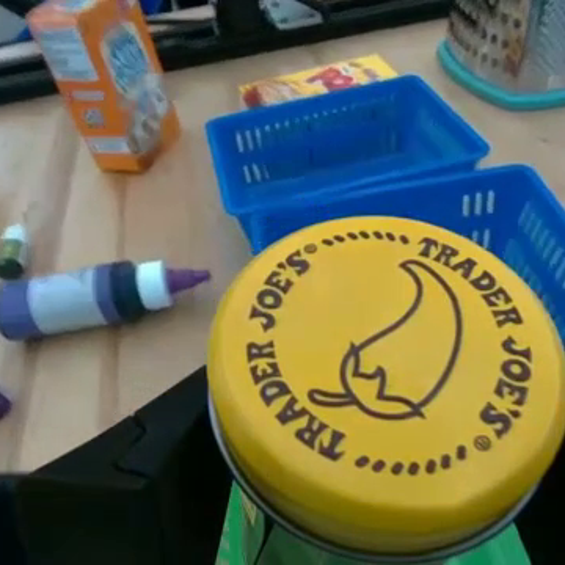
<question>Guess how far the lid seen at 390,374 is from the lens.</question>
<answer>62mm</answer>
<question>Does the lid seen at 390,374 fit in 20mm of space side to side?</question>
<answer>no</answer>
